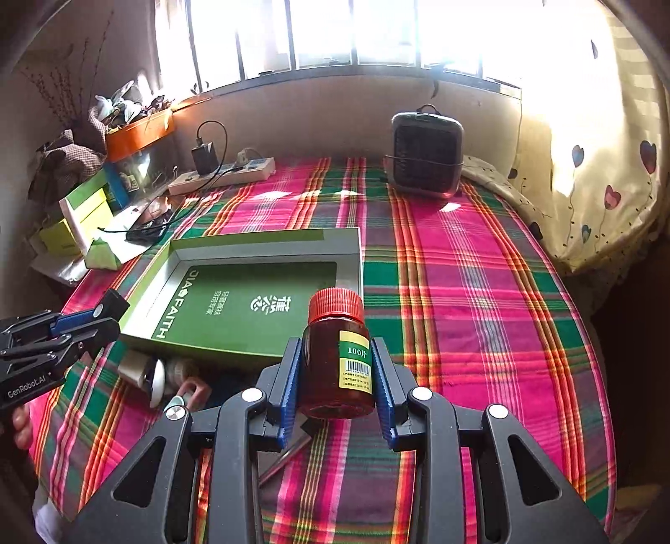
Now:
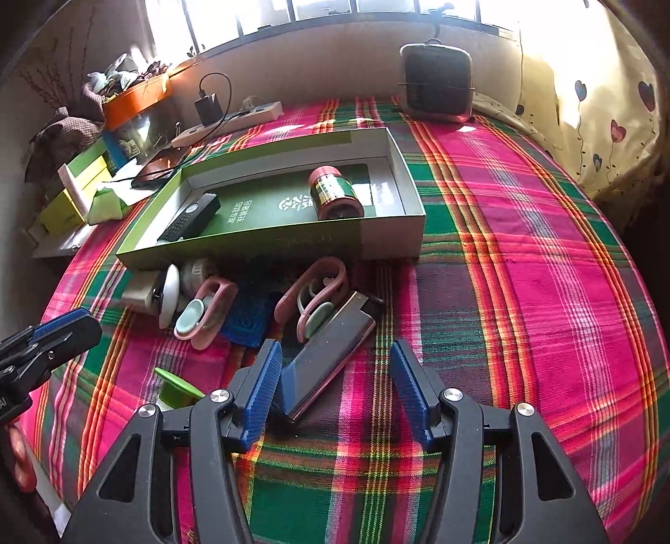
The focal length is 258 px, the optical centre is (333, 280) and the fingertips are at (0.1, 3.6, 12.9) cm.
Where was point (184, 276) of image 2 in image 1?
[169, 372]
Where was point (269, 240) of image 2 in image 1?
[237, 357]
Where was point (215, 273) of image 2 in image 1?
[194, 371]
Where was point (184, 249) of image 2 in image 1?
[169, 347]
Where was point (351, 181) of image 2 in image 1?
[317, 287]
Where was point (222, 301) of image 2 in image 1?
[198, 400]
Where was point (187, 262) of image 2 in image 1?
[171, 358]
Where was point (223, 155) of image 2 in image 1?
[209, 232]
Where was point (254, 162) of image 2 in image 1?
[234, 248]
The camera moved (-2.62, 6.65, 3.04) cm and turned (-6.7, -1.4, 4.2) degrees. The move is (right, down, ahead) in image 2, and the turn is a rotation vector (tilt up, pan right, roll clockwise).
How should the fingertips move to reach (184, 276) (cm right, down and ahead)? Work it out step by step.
Match in image 1: (169, 372)
Lens distortion: too large to triangulate
Depth by eye ≈ 15.0 cm
Right of the camera ≈ -9.8 cm
Down from the camera ≈ -0.3 cm
Offset = (right, down, depth) - fingertips = (-9.8, -0.3, 15.0) - (0.1, 3.6, 12.9) = (-9.9, -3.9, 2.1) cm
Would closing now pinch that exact spot? no
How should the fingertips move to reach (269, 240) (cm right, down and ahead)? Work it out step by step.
Match in image 1: (237, 357)
Lens distortion: too large to triangulate
Depth by eye ≈ 15.3 cm
Right of the camera ≈ -3.9 cm
Down from the camera ≈ -2.5 cm
Offset = (right, down, depth) - fingertips = (-3.9, -2.5, 15.3) - (0.1, 3.6, 12.9) = (-4.0, -6.1, 2.4) cm
Would closing now pinch that exact spot? no
